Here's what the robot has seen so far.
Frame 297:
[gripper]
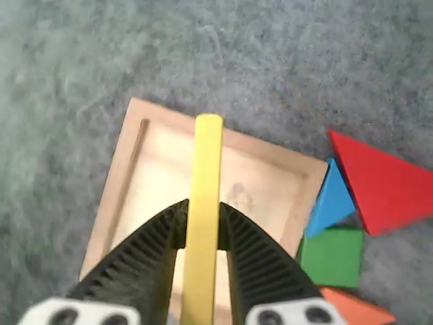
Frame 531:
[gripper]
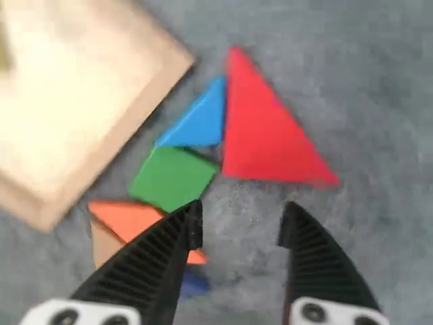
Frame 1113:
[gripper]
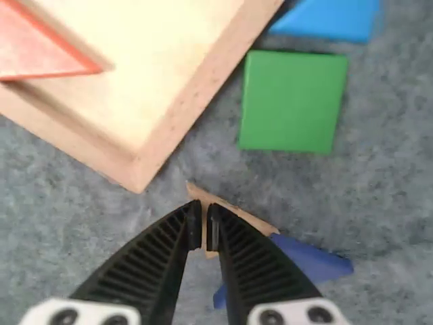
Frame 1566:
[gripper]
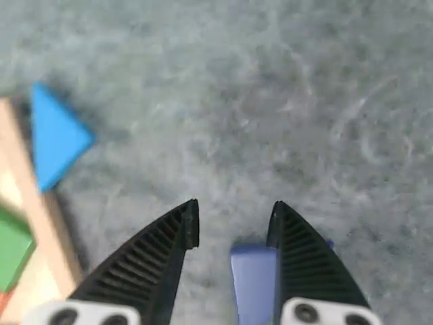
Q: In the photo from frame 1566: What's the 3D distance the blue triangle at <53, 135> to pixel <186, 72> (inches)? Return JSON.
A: {"answer_in": 2.5}
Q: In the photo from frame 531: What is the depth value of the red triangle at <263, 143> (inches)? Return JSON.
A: {"answer_in": 6.6}
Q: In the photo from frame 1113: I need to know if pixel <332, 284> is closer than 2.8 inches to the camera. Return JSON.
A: {"answer": false}
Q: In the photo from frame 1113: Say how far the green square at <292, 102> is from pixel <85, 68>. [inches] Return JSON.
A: {"answer_in": 2.9}
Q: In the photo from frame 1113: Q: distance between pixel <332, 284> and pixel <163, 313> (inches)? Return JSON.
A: {"answer_in": 4.0}
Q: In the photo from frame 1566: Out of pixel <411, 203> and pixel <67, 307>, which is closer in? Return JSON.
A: {"answer": "pixel <67, 307>"}
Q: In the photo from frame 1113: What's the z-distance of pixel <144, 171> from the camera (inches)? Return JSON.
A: {"answer_in": 4.7}
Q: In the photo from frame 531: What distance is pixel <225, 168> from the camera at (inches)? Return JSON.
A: {"answer_in": 6.7}
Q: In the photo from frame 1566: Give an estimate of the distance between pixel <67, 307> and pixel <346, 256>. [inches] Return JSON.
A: {"answer_in": 4.9}
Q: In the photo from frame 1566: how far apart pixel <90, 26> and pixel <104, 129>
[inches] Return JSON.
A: {"answer_in": 1.7}
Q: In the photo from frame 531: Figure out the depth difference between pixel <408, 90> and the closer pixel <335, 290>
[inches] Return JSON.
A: {"answer_in": 3.9}
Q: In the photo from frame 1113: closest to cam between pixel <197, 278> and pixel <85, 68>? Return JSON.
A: {"answer": "pixel <85, 68>"}
